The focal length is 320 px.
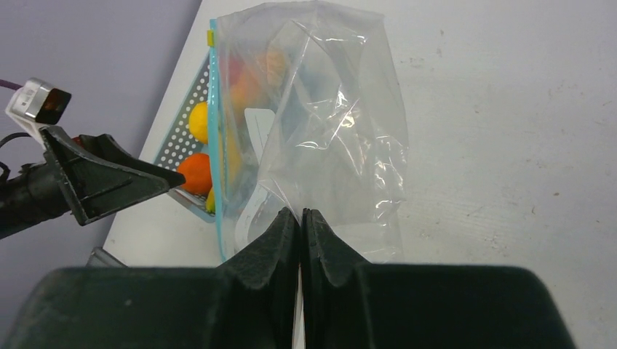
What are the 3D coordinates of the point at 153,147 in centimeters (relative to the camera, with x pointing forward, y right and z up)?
(74.0, -36.0, 6.3)

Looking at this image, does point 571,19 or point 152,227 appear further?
point 152,227

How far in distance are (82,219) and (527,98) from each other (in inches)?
20.17

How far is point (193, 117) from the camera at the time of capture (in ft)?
1.86

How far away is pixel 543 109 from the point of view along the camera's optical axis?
370 millimetres

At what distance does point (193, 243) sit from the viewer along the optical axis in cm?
59.1

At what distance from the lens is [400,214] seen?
419 mm

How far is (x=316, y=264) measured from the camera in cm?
7.9

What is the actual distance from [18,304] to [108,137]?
1.693 ft

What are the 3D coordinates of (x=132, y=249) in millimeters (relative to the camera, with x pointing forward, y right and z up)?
(677, -374, -162)

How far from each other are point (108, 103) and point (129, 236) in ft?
0.99

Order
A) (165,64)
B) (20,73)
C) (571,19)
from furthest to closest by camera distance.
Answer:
(165,64) → (20,73) → (571,19)

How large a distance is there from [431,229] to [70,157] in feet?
1.34

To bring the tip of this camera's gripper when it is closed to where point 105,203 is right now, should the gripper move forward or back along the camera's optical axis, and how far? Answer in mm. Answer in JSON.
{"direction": "forward", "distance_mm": 171}

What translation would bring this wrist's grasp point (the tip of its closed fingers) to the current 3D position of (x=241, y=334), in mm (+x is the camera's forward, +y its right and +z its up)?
(-114, -4, 0)

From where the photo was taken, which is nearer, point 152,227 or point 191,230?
point 191,230

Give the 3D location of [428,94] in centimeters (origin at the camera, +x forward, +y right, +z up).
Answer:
(44.5, 17.4, 11.2)

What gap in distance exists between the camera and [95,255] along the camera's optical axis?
72.5cm

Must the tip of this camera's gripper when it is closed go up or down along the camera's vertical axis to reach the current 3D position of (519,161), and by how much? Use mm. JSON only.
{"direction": "up", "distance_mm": 33}

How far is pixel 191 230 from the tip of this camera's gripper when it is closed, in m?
0.51

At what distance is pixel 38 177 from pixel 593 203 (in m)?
0.58

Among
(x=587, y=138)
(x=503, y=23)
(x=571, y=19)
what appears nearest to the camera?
(x=587, y=138)

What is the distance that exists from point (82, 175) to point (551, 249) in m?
0.49

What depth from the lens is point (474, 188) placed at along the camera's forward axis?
1.257 ft

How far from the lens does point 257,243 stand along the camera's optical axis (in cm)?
9.5

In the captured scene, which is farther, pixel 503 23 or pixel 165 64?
pixel 165 64

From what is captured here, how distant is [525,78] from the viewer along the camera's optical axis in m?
0.39
